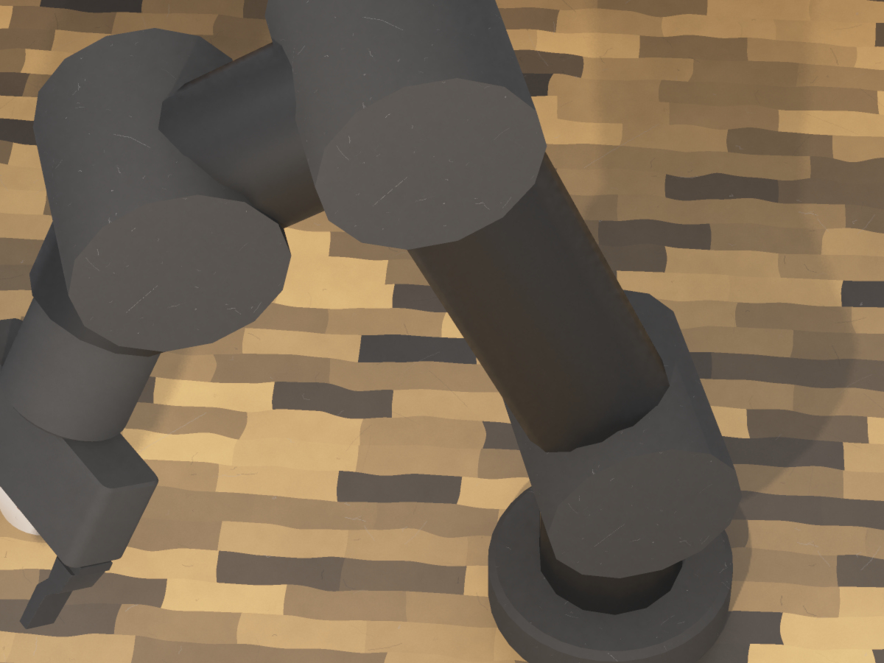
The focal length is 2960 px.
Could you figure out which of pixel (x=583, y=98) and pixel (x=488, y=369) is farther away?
Pixel (x=583, y=98).
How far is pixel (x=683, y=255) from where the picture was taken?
1.85 m.
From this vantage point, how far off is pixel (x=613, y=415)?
1.50 m.
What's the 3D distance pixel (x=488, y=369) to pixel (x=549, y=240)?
0.11 m.
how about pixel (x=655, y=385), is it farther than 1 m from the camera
Yes.
